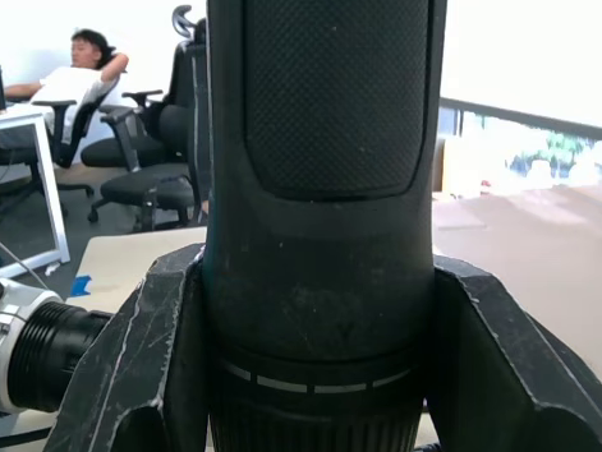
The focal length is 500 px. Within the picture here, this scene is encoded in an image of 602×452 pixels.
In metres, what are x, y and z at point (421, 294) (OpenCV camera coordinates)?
(0.018, 0.010, 0.076)

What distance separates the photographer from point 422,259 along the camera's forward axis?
7.5cm

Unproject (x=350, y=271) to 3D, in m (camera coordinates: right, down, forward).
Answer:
(0.007, 0.006, 0.069)

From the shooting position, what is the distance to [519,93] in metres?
1.11

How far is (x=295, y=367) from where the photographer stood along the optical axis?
0.240 feet

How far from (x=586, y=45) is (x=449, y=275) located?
1076mm

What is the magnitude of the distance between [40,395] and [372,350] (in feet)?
0.80

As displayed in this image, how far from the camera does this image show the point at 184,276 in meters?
0.08

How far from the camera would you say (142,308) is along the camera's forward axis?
0.07 metres

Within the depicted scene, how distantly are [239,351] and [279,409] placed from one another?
0.034 ft

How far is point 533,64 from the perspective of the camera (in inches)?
42.20

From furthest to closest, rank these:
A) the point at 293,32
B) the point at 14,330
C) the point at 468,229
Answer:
1. the point at 468,229
2. the point at 14,330
3. the point at 293,32

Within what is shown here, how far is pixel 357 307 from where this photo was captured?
0.07 m

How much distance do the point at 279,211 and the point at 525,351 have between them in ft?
0.12

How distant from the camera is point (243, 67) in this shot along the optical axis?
0.06 meters

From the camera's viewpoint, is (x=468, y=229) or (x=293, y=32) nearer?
(x=293, y=32)

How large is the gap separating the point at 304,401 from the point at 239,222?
1.10 inches

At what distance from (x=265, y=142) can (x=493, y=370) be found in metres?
0.04

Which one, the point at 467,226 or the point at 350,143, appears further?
the point at 467,226

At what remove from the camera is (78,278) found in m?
0.52

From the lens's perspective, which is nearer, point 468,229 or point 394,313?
point 394,313

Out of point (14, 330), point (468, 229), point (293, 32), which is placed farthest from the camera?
point (468, 229)

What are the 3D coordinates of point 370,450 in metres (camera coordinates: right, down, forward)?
(0.011, 0.035, 0.079)
